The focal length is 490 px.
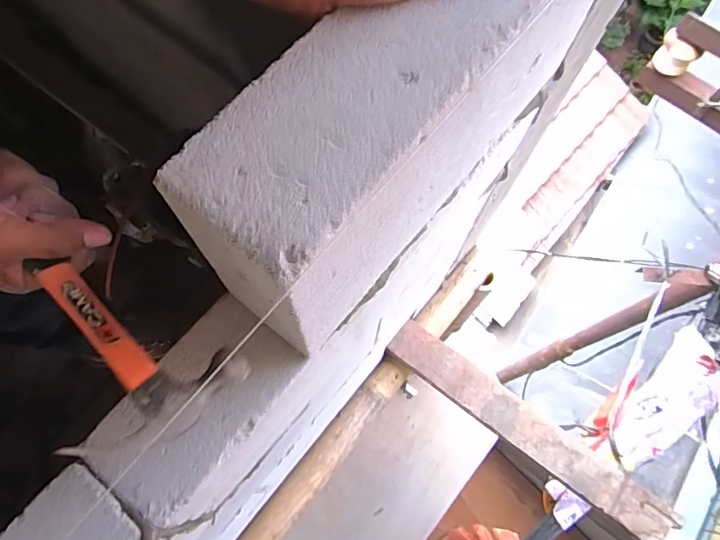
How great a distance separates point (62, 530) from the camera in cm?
37.5

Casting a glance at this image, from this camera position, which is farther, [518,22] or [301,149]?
[518,22]

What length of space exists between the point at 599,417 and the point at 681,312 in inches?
34.51

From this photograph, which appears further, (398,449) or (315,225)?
(398,449)

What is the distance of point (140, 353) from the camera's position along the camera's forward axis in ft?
1.090

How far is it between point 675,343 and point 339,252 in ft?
4.851

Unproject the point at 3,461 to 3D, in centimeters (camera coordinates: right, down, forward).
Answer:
(-72.4, 39.0, 97.0)

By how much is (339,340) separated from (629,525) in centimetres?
92.4

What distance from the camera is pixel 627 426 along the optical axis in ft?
4.683

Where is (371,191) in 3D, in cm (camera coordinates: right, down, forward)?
(0.6, -4.2, 26.5)

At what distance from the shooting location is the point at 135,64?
6.613ft

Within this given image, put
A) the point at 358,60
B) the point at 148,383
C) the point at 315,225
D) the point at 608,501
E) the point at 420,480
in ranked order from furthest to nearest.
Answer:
the point at 420,480
the point at 608,501
the point at 148,383
the point at 358,60
the point at 315,225

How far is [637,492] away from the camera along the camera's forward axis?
3.455 feet

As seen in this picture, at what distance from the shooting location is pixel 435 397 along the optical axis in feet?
7.036

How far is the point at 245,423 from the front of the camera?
0.415 m

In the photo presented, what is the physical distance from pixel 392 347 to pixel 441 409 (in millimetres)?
1079

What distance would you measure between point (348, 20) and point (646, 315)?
2313 mm

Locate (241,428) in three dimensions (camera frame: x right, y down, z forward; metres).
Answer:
(-0.101, 0.135, 0.414)

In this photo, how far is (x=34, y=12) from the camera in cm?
196.3

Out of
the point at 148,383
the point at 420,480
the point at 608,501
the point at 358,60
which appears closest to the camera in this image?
the point at 358,60

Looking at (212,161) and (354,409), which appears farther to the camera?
(354,409)

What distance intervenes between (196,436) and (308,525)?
1.821m

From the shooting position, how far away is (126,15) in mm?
1777
